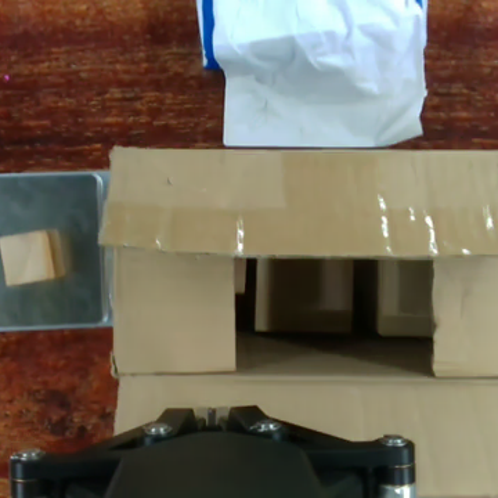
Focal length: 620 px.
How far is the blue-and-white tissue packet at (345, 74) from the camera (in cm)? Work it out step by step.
True size ≈ 13.0 cm
Opposite edges: (226, 74), (423, 74)
Size in pixels = 423 - 226 = 197 px
Distance = focal length * true size / size in pixels = 620 * 13.0 / 197 = 40.9 cm
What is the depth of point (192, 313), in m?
0.296
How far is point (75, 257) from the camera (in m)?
0.427
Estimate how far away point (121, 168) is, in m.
0.291
